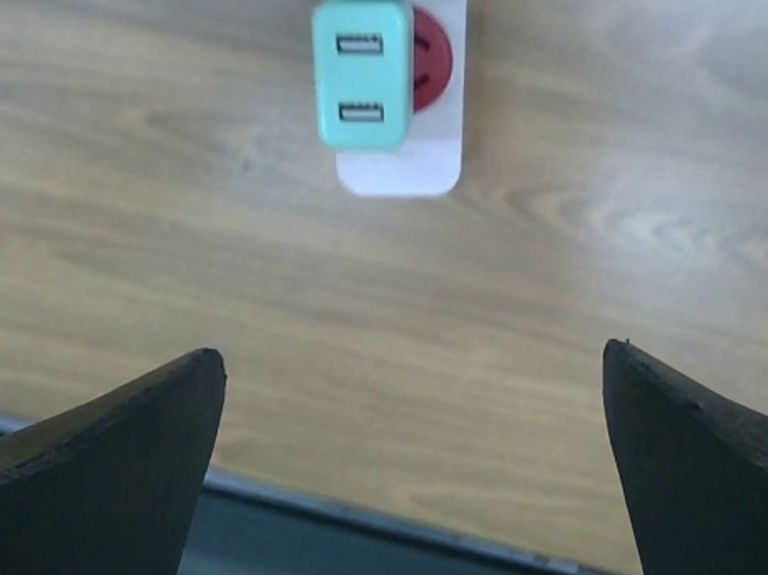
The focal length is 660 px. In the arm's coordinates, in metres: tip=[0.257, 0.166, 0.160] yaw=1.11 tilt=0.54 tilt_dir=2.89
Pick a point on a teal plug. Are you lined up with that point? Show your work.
Teal plug: pixel (361, 35)
Spot straight below the gripper: (462, 212)
Gap right in the image: about -0.022 m
Gap up in the image: about 0.071 m
Image right, in the arm's axes = (cos(yaw), sin(yaw)) = (cos(1.11), sin(1.11)) = (0.445, 0.896)
Image up, in the arm's axes = (-sin(yaw), cos(yaw)) = (-0.896, 0.445)
Move = gap right * image right + gap up * image up = -0.022 * (0.445, 0.896) + 0.071 * (-0.896, 0.445) = (-0.073, 0.012) m
New position = tip + move = (0.257, 0.166) + (-0.073, 0.012) = (0.184, 0.178) m
Distance to move = sqrt((-0.073)^2 + 0.012^2) = 0.074 m
Lined up (within 0.02 m)? 0.074 >= 0.02, so no
